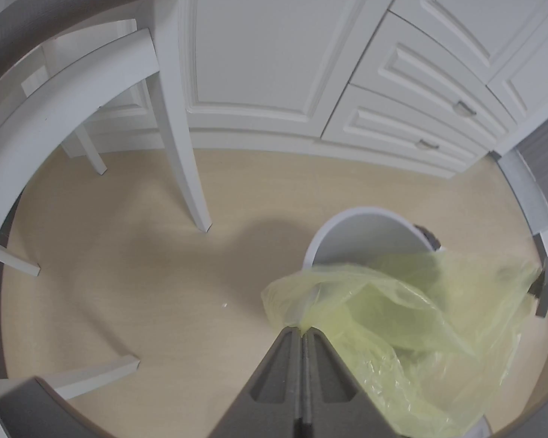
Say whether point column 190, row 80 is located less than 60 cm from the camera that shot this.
yes
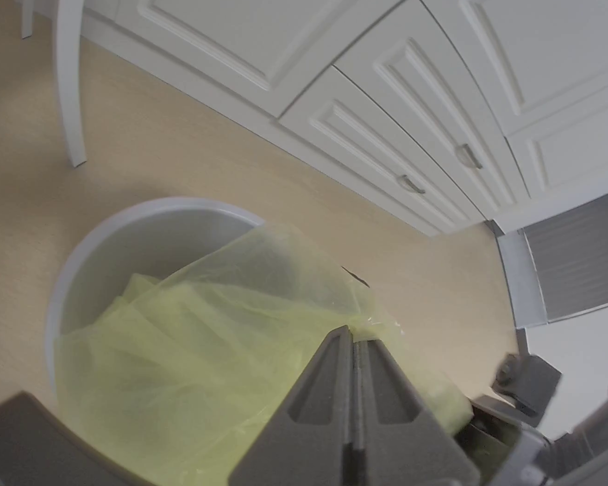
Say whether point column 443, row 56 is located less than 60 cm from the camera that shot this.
yes
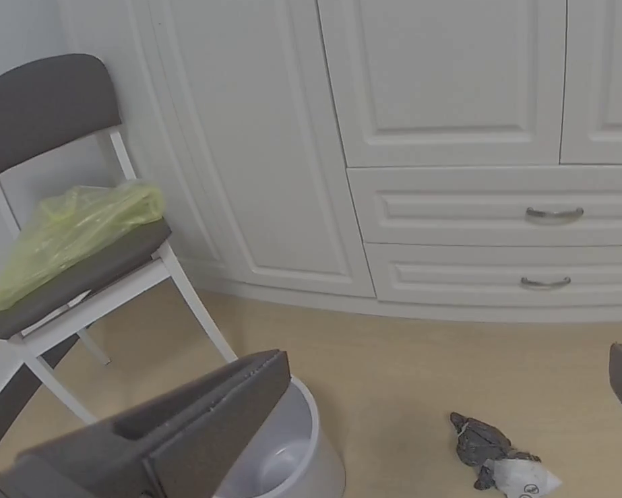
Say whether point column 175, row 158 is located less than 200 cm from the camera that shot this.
yes
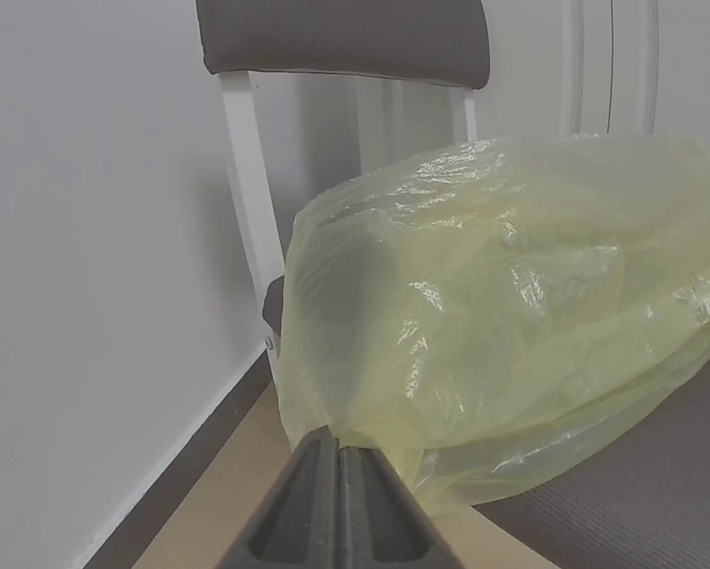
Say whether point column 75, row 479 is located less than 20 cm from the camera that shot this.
no
